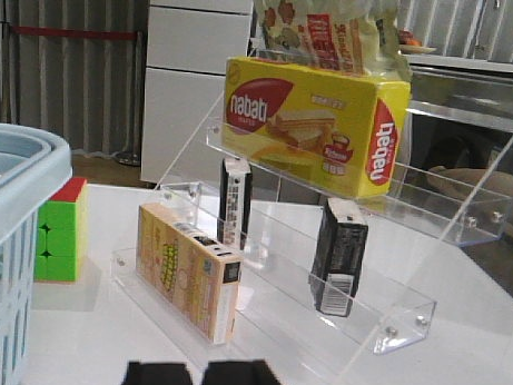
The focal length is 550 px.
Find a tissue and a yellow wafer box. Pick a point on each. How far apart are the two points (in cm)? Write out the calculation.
Tissue: at (338, 257), depth: about 38.4 cm
Yellow wafer box: at (319, 116), depth: about 45.3 cm
Gap in the image plane: about 11.6 cm
Depth gap = 45.3 - 38.4 = 6.9 cm
Total distance = sqrt(gap in the image plane^2 + depth gap^2) = sqrt(11.6^2 + 6.9^2) = 13.5 cm
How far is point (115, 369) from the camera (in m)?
0.45
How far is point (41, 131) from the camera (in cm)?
38.2
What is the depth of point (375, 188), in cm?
44.0
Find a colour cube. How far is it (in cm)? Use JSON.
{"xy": [62, 229], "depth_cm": 55.3}
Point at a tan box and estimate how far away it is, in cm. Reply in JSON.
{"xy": [187, 272], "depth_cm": 49.6}
